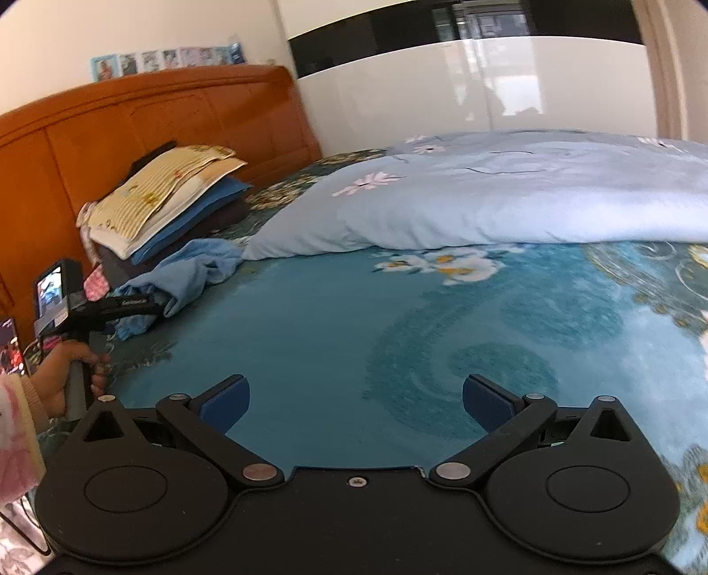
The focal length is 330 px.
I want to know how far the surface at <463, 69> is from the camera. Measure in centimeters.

About 137.5 cm.

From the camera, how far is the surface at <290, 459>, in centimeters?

About 20.0 cm.

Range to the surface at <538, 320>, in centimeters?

About 26.3 cm.

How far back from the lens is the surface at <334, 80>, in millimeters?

About 1615 mm.

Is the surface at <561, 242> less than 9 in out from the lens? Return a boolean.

False

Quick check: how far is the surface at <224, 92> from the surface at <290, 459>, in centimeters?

About 136.2 cm.

